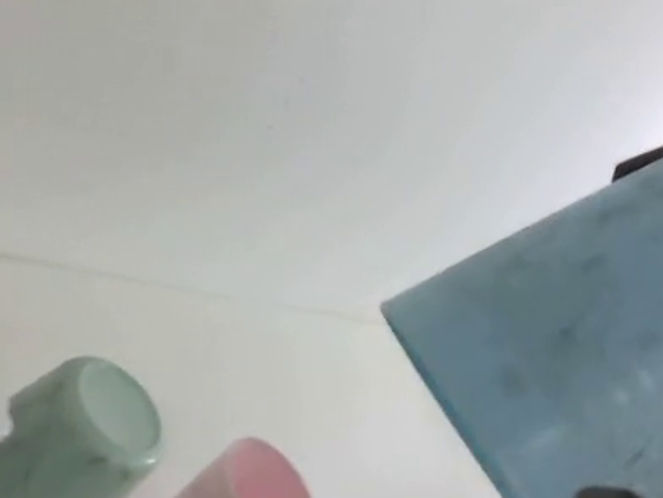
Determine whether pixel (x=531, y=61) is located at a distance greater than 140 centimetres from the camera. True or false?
false
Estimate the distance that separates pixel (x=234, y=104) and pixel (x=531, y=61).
23.8 centimetres
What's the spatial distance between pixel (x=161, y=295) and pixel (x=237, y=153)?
17.9 centimetres
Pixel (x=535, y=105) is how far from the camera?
81.2 centimetres
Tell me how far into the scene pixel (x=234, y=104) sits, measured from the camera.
65.0 centimetres
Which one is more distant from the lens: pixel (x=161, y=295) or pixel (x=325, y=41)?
pixel (x=161, y=295)
